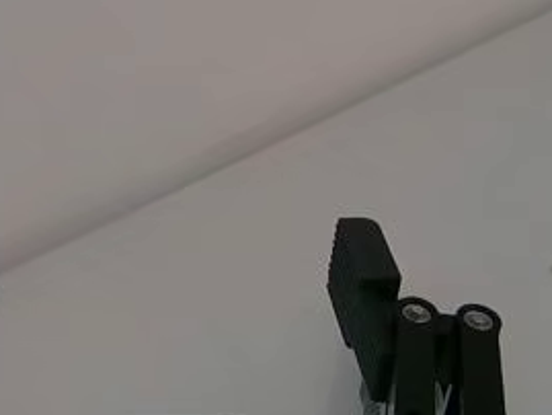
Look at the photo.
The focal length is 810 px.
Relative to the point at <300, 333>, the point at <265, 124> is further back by 110 mm.
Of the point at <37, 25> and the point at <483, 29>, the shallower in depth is the point at <37, 25>.
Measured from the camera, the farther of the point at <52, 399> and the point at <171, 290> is the point at <171, 290>.
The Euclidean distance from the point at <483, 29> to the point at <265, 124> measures 176 mm.
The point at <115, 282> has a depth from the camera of 395 mm.
